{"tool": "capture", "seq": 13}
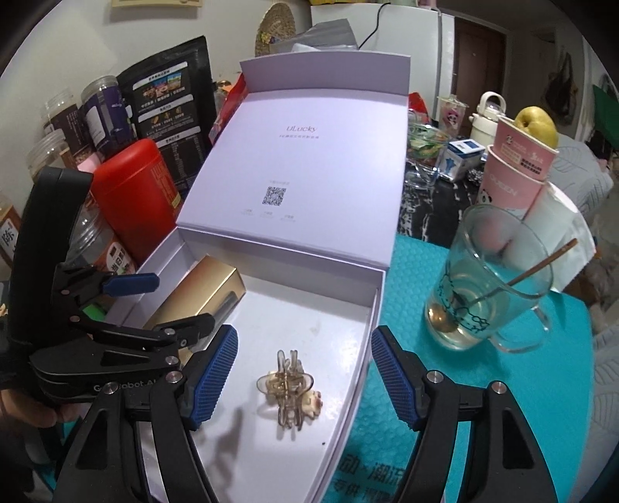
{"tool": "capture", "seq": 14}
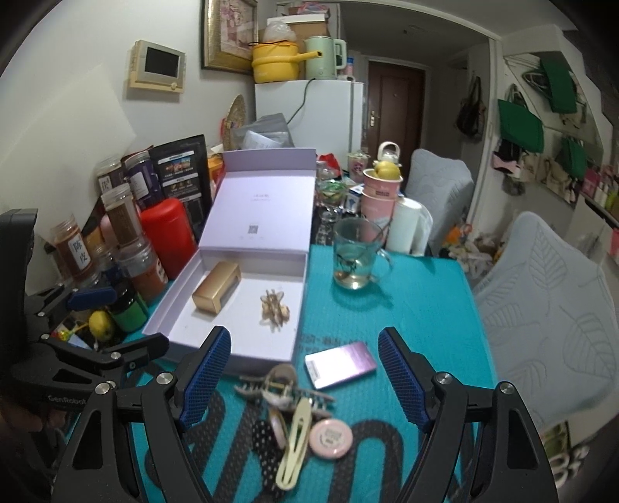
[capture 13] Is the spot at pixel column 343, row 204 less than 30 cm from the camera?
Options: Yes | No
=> Yes
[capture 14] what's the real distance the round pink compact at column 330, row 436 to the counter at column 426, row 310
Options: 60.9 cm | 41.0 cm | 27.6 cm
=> 27.6 cm
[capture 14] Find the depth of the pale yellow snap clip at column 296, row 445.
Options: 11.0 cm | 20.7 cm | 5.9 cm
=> 20.7 cm
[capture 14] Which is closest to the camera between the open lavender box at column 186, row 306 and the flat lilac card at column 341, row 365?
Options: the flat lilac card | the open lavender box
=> the flat lilac card
